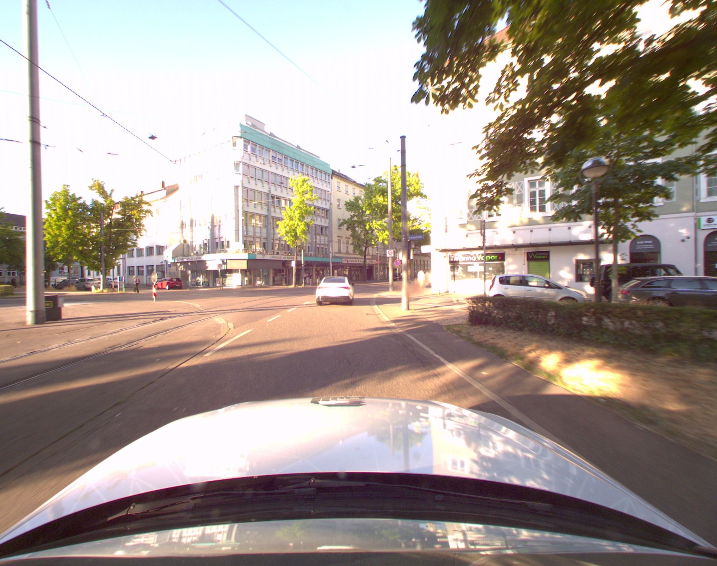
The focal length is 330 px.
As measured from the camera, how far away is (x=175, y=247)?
137 feet

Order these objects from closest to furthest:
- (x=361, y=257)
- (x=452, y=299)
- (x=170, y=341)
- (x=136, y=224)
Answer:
(x=170, y=341) → (x=452, y=299) → (x=136, y=224) → (x=361, y=257)

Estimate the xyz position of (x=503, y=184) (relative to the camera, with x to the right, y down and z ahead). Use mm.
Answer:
(2838, -1929, 6698)

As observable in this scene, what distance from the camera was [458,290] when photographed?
84.1 ft

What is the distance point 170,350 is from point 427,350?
17.2 ft

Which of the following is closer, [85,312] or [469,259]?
[85,312]

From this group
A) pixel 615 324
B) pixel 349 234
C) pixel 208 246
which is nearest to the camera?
pixel 615 324

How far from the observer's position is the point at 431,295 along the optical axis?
2434 centimetres

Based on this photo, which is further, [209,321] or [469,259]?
[469,259]

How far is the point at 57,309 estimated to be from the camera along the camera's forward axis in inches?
416

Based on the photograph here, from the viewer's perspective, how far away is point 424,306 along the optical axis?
16.4m

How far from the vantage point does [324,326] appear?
9.72m

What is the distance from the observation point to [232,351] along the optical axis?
255 inches

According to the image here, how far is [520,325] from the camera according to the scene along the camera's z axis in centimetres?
832

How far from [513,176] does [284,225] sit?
124ft

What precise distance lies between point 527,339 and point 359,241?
49.8m

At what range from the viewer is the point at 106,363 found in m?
5.55

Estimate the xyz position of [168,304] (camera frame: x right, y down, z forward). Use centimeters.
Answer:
(-1023, 111, 1699)

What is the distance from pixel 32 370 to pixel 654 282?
17.9 meters

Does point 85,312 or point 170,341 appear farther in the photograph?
point 85,312

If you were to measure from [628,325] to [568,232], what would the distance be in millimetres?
18082

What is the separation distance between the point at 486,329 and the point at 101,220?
38.1 m

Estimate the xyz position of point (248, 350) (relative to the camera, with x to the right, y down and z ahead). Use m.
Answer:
(-2.26, 1.35, 6.59)
